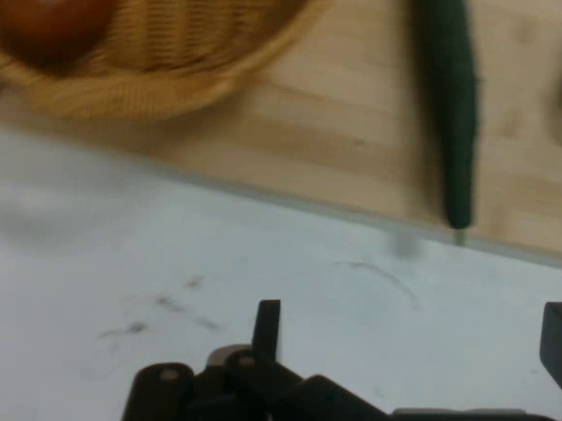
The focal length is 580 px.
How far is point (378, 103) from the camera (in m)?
0.402
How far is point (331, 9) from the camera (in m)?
0.412
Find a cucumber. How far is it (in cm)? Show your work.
Pixel: (450, 97)
Edges: (431, 112), (478, 105)
Apparent size = √((478 − 431)² + (112 − 105)²) = 48 px
True size ≈ 3.0 cm
Distance from the camera = focal length × true size ÷ apparent size = 580 × 3.0 ÷ 48 = 36.2 cm
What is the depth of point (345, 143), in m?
0.396
